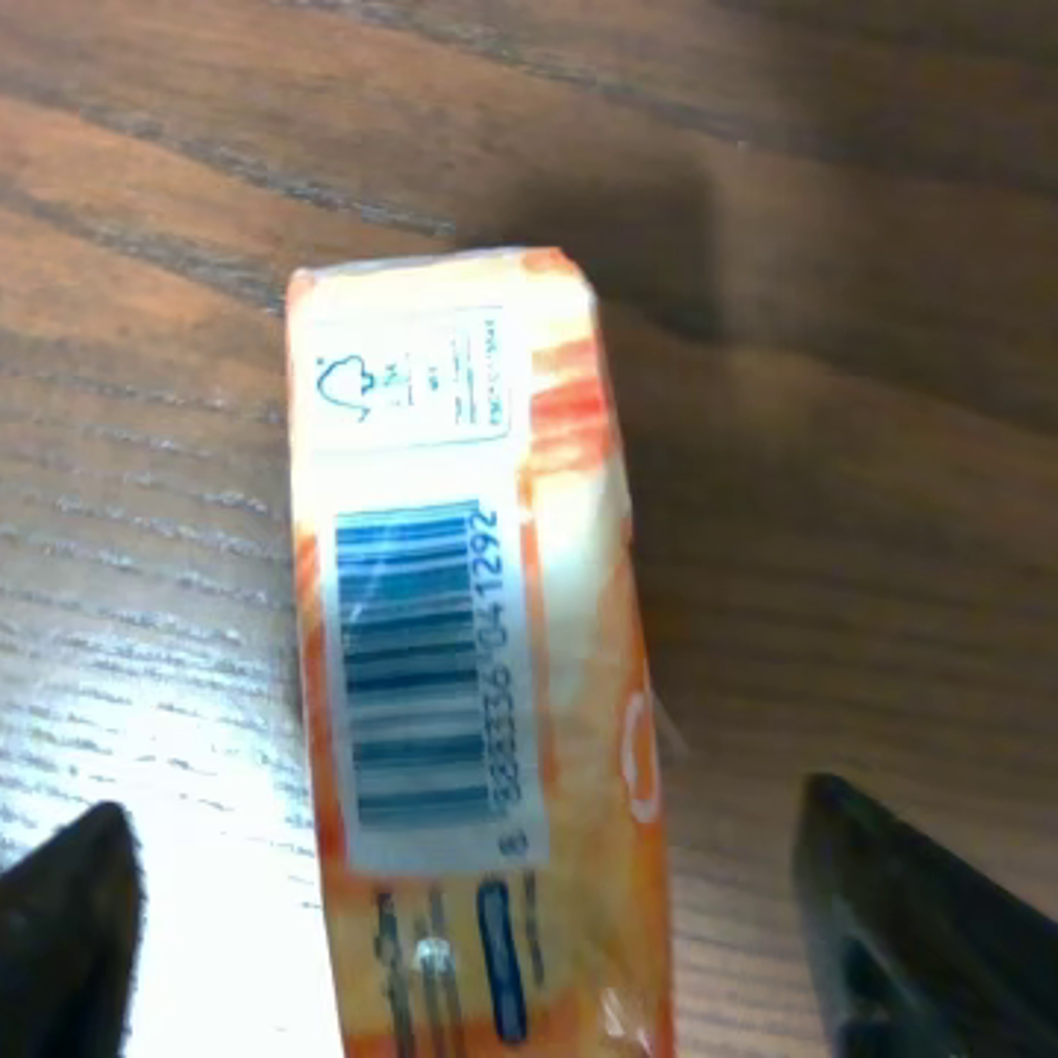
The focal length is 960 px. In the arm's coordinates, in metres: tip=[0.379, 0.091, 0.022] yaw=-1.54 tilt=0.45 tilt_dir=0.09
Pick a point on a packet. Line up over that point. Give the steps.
Packet: pixel (471, 645)
Where the gripper would land: (444, 875)
Offset right in the picture ~ 0.003 m
Offset up in the picture ~ 0.025 m
Picture right, in the arm's axes = (cos(yaw), sin(yaw)) = (cos(-1.54), sin(-1.54)) = (0.031, -1.000)
Picture up, in the arm's axes = (-sin(yaw), cos(yaw)) = (1.000, 0.031)
Move = offset right * picture right + offset up * picture up = 0.003 * (0.031, -1.000) + 0.025 * (1.000, 0.031) = (0.025, -0.002) m
Goal = tip + move = (0.379, 0.091) + (0.025, -0.002) = (0.404, 0.089) m
Length of the move = sqrt(0.025**2 + (-0.002)**2) = 0.025 m
Lined up already (within 0.02 m)? 0.025 >= 0.02, so no
